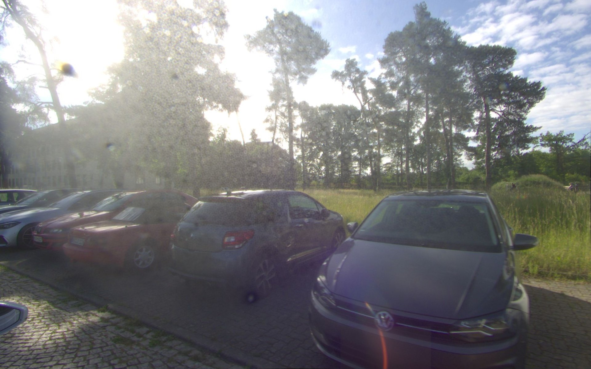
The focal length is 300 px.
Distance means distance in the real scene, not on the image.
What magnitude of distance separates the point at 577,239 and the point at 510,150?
133 feet

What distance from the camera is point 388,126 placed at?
55.7 metres

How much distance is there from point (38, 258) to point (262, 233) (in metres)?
5.84

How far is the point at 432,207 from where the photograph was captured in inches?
132

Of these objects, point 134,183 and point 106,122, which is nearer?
point 106,122

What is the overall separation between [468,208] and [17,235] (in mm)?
9767

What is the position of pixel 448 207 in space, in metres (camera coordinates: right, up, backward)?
(1.84, -0.20, -3.64)

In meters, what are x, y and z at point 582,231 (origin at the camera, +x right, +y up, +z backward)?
(5.92, -0.81, -6.24)

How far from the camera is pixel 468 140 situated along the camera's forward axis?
46453mm

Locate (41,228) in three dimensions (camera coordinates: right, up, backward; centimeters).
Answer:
(-563, -81, -669)

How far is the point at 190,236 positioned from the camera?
4222 millimetres

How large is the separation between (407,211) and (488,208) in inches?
42.7

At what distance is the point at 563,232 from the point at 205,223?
28.3 feet

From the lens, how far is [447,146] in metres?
46.1

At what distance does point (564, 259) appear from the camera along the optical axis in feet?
16.8

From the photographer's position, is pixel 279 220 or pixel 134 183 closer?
pixel 279 220

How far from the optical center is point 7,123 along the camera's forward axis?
120 ft

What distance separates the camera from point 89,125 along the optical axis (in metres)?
16.0

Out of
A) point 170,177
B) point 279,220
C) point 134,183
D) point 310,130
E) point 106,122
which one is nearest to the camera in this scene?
point 279,220

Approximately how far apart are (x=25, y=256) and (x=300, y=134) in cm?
5014

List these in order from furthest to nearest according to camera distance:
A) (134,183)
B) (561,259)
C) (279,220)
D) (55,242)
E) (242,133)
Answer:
(134,183) > (242,133) > (55,242) > (561,259) > (279,220)

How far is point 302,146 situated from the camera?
54.5m

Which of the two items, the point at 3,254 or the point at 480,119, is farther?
the point at 480,119
